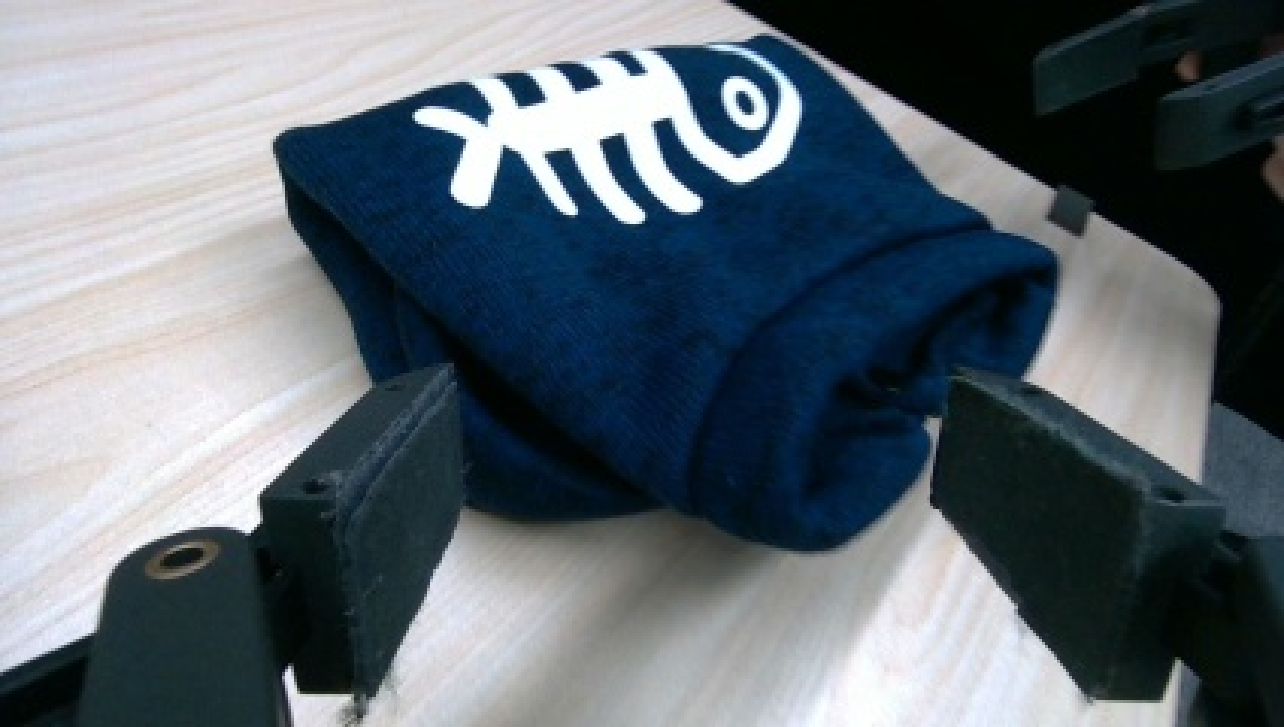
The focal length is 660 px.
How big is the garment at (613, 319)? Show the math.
Actual span ≈ 20.2 cm
Edge pixels: (368, 365), (1032, 243)
Apparent span = √((1032 − 368)² + (365 − 243)²) = 675 px
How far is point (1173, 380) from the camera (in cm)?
27.5
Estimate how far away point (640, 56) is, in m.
0.215
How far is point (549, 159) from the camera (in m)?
0.187
